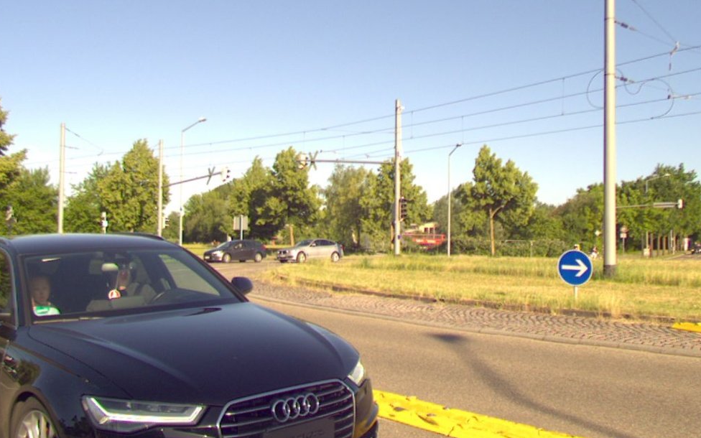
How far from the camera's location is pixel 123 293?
241 inches

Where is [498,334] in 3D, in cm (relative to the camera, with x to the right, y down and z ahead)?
(214, 162, 1046)

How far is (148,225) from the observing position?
62234 millimetres

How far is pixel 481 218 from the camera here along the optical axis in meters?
69.0

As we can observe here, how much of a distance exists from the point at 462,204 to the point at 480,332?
58986mm

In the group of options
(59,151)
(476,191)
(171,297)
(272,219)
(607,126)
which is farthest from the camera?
(476,191)

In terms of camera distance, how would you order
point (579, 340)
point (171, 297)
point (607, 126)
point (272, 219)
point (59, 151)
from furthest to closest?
point (272, 219) > point (59, 151) > point (607, 126) > point (579, 340) > point (171, 297)

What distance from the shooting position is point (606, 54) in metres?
20.4

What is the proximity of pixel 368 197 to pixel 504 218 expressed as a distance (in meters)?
13.7

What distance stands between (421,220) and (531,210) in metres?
10.3

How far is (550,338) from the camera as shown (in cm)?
984

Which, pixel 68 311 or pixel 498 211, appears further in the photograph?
pixel 498 211

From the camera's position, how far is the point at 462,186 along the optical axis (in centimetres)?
6826

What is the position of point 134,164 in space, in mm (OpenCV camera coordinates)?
(-18770, -4635, 61539)

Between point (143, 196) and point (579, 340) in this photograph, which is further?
point (143, 196)

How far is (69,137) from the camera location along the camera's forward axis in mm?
45503

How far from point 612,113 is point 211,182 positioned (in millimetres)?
32680

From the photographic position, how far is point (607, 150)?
20.2 m

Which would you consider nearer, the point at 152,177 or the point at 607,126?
the point at 607,126

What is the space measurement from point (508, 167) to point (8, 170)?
1809 inches

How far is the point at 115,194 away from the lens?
2377 inches

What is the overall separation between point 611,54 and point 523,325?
12054 millimetres

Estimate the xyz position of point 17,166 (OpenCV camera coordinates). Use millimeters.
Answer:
(-18919, -2873, 40019)
